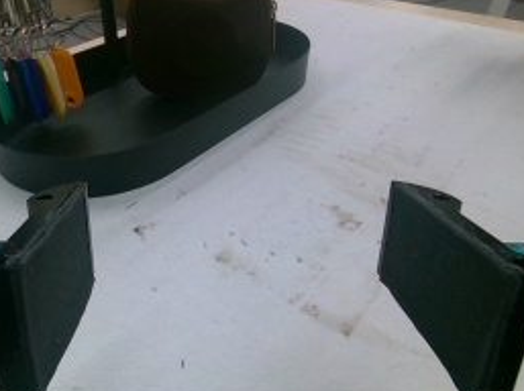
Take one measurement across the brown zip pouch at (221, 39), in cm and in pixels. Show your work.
Actual size ≈ 11.0 cm
Edge pixels: (127, 39), (274, 39)
Size in pixels = 274 - 127 = 147 px
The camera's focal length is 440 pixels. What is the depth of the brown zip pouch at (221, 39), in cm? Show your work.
Distance from the camera = focal length · actual size / size in pixels = 440 · 11.0 / 147 = 32.9 cm
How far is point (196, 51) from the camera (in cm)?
33.0
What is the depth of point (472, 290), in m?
0.078
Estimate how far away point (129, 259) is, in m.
0.231
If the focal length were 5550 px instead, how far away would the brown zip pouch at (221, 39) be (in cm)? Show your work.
Distance from the camera = focal length · actual size / size in pixels = 5550 · 11.0 / 147 = 415.3 cm
